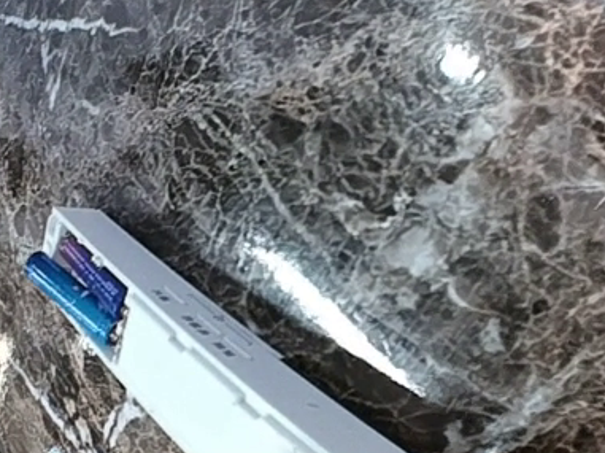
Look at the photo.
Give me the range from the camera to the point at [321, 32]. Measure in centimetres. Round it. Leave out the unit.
13
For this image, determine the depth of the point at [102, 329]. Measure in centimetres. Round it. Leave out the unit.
15
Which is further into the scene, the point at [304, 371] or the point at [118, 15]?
point at [118, 15]
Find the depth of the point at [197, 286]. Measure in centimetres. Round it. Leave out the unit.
16
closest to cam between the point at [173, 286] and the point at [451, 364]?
point at [451, 364]
